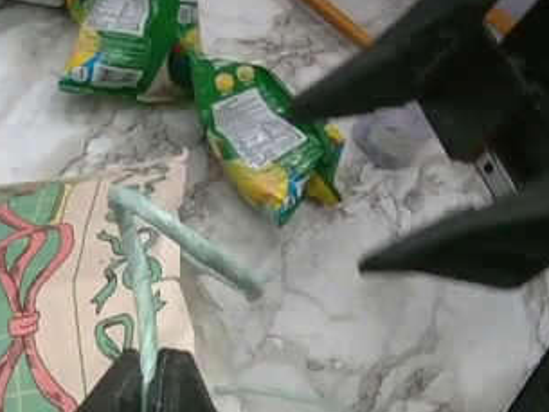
Judging from the image, how far is point (531, 270) from point (404, 277) (cm)? Use a full sentence. Answer: The Euclidean distance from point (531, 270) to point (404, 277) measures 24.5 cm.
Judging from the image, how far is point (49, 58) from point (296, 344) (cm)? Use a full sentence. Answer: The Euclidean distance from point (49, 58) to point (296, 344) measures 28.8 cm.
Judging from the image, how far is point (249, 20) from point (416, 8) (cm)? Use a full sentence. Answer: The Euclidean distance from point (249, 20) to point (416, 8) measures 36.1 cm.
What is the distance between the camera and point (404, 277) (cm)? Use a full sentence. Answer: The depth at point (404, 277) is 55.0 cm.
What is the depth value of point (531, 270) (cm)? Use a full sentence. Answer: From where the picture was taken, point (531, 270) is about 30.7 cm away.
I need to know which is nearer the camera, point (49, 58) or point (249, 20). Use a full sentence. Answer: Between point (249, 20) and point (49, 58), the nearer to the camera turns out to be point (49, 58).
